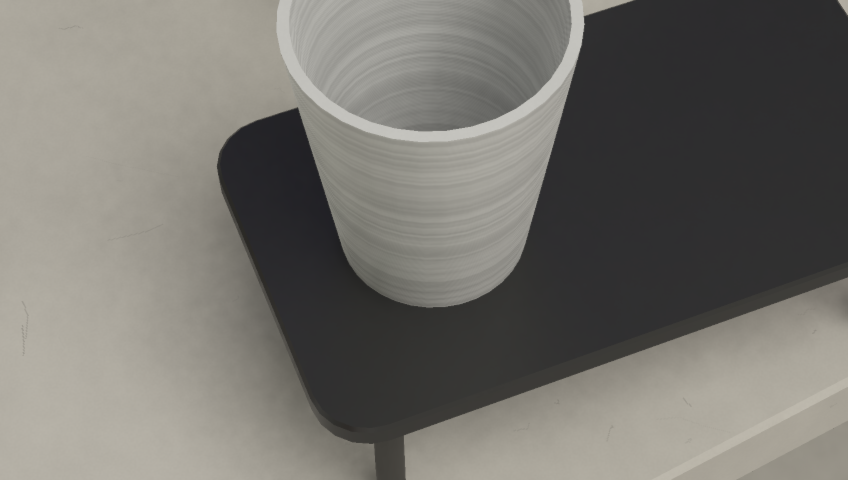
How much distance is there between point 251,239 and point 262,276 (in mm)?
13

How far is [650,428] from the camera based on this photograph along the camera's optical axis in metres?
0.593

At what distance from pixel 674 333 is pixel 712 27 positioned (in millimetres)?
105

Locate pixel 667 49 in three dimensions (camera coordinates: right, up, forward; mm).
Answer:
(72, 56, 595)

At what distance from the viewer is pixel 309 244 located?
558 mm

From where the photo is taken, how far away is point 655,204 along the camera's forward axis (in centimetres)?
56.4

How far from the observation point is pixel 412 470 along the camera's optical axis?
0.587 meters

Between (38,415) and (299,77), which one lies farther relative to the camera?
(38,415)

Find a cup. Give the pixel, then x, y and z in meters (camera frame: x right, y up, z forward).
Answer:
(431,77), at (0.002, 0.044, 0.547)

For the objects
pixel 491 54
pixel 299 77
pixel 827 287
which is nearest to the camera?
pixel 299 77

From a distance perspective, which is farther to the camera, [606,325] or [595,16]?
[595,16]

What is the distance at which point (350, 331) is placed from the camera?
1.781 ft

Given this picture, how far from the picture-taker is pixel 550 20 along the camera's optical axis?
0.503 metres

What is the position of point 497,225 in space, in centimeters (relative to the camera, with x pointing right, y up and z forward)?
(1.9, 0.4, 51.3)

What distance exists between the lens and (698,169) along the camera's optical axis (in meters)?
0.571

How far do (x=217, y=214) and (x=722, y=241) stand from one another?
0.554 feet

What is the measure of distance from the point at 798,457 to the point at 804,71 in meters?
0.709

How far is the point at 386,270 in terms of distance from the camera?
0.532 meters
